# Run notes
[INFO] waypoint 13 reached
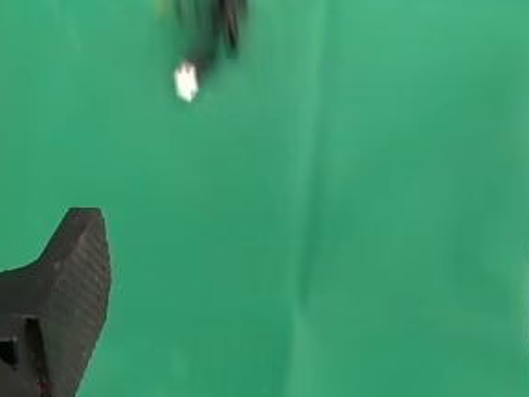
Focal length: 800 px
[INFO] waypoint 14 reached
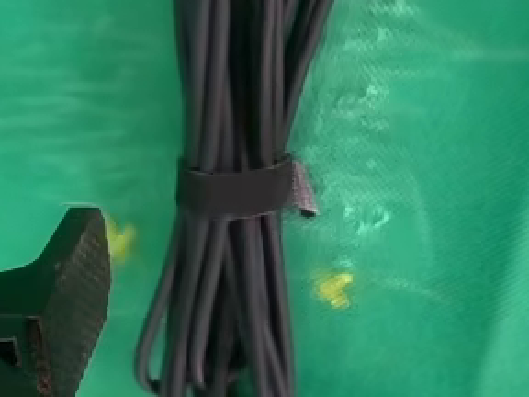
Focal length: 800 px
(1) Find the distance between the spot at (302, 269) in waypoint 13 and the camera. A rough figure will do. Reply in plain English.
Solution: I'd estimate 44 centimeters.
